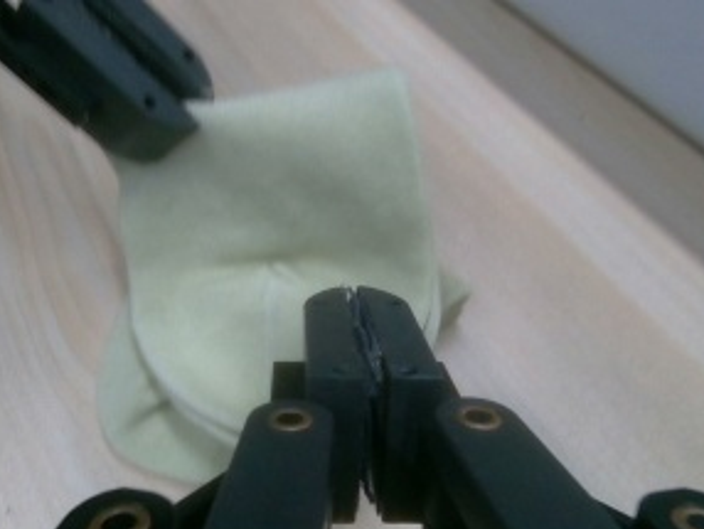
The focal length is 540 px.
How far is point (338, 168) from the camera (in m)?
0.106
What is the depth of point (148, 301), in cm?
12.4
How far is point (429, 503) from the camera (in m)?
0.068
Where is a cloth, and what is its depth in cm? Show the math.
Position in the image: (274, 215)
Edge pixels: (129, 305), (434, 251)
Apparent span = √((434 - 129)² + (305 - 251)²) = 310 px
Actual span ≈ 7.0 cm
Distance from the camera = focal length · actual span / apparent span = 540 · 7.0 / 310 = 12.2 cm
